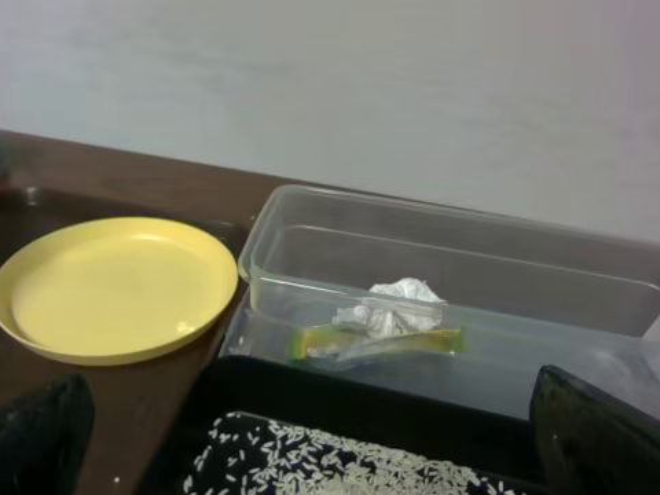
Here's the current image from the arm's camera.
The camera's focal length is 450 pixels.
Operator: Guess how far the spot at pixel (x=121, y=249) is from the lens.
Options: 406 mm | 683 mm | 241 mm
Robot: 406 mm
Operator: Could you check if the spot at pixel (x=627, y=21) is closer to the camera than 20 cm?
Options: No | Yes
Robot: No
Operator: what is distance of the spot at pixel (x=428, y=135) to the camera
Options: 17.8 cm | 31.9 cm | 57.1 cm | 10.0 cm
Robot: 57.1 cm
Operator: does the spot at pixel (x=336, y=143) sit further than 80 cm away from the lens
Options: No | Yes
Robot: No
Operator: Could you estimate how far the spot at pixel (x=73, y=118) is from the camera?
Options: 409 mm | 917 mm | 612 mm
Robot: 612 mm
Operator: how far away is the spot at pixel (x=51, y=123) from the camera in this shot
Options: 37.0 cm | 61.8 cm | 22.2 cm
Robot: 61.8 cm
